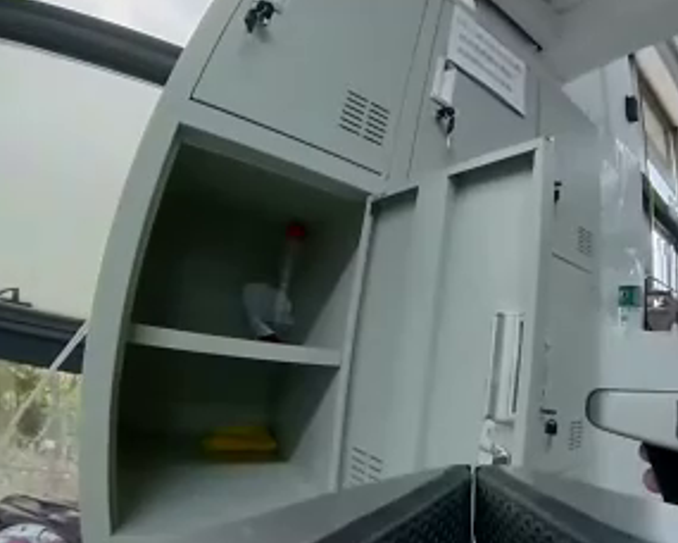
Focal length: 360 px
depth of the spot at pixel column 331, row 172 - 45 cm
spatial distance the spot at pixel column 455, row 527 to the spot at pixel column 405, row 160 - 48 cm
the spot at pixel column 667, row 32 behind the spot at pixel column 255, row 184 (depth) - 46 cm
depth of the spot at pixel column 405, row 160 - 50 cm
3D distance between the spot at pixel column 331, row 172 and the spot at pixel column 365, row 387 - 26 cm
